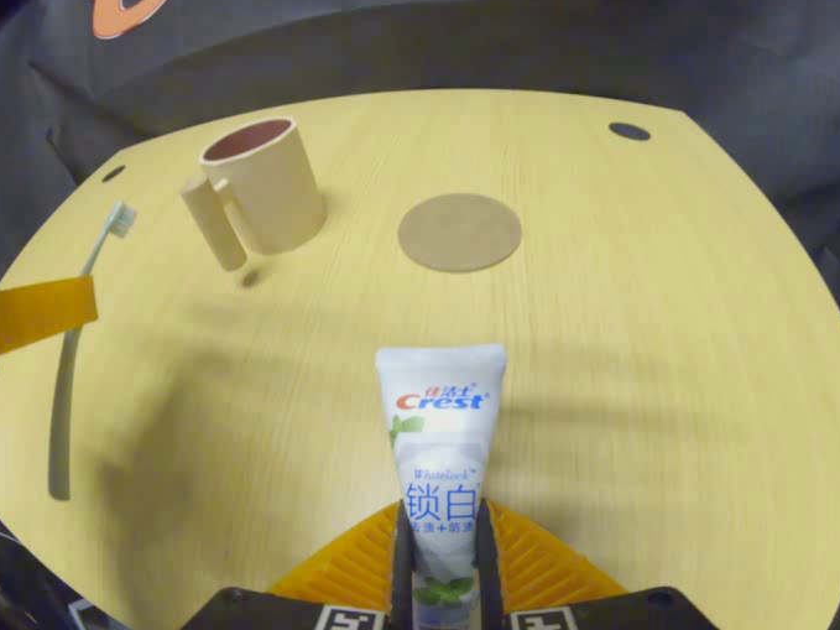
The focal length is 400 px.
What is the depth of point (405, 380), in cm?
14.5
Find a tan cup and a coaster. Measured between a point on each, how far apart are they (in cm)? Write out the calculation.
Tan cup: at (249, 197), depth ≈ 22.8 cm
Coaster: at (458, 232), depth ≈ 27.7 cm
Difference across the image ≈ 14.2 cm
Depth difference = 27.7 − 22.8 = 4.9 cm
Distance = √(difference across the image² + depth difference²) = √(14.2² + 4.9²) = 15.0 cm
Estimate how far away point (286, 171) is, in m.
0.230
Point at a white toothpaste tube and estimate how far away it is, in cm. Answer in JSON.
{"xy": [436, 380], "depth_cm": 14.3}
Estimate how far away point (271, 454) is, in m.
0.187
